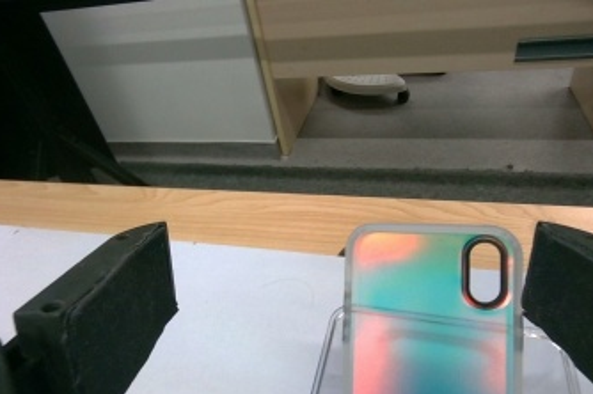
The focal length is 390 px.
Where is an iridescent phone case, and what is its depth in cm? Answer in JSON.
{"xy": [432, 345], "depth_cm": 16.9}
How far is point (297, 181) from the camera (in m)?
1.45
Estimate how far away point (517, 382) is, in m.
0.16
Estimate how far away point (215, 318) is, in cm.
28.0
